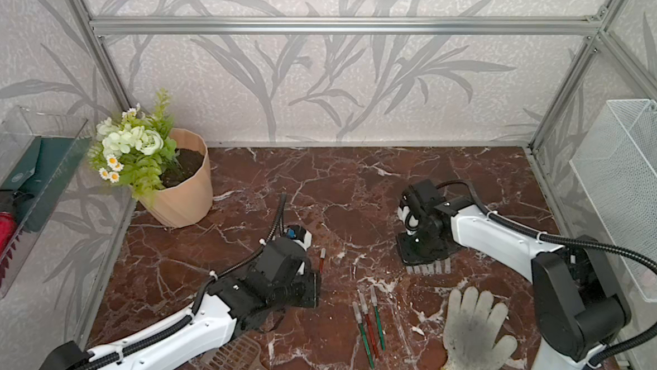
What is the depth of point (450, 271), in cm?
96.6
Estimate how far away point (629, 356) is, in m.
0.894
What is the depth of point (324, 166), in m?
1.184
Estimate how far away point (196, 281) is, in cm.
95.7
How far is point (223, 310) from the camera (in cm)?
56.6
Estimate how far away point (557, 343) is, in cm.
51.3
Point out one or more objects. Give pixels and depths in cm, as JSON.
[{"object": "brown plastic scoop", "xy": [237, 359], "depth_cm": 84.4}, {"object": "terracotta flower pot", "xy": [186, 196], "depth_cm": 91.6}, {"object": "white work glove", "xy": [474, 350], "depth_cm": 84.9}]
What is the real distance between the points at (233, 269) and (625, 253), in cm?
52.4
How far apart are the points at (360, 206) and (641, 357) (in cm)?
69.1
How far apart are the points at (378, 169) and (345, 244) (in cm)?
27.1
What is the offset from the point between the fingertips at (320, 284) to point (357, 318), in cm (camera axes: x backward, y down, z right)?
-5.7, 8.7, 8.1
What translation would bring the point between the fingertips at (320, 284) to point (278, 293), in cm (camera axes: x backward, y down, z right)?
16.3, -2.6, -6.8
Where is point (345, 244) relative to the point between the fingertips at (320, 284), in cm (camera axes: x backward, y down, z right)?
-18.2, -5.4, 6.1
